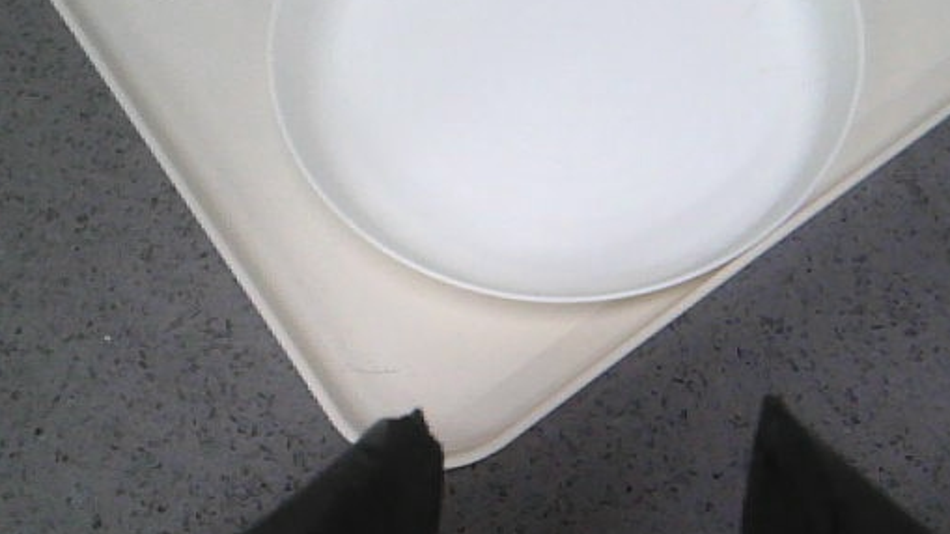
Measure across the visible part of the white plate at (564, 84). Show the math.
Actual size ≈ 18.3 cm
Opposite edges: (273, 84), (857, 84)
Size in pixels = 857 - 273 = 584 px
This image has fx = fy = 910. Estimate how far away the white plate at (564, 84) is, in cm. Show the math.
Depth = focal length · actual size / size in pixels = 910 · 18.3 / 584 = 28.5 cm
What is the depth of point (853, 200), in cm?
29.2
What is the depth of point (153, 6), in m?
0.320
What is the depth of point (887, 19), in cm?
31.6
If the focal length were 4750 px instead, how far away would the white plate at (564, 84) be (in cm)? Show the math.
Depth = focal length · actual size / size in pixels = 4750 · 18.3 / 584 = 148.8 cm
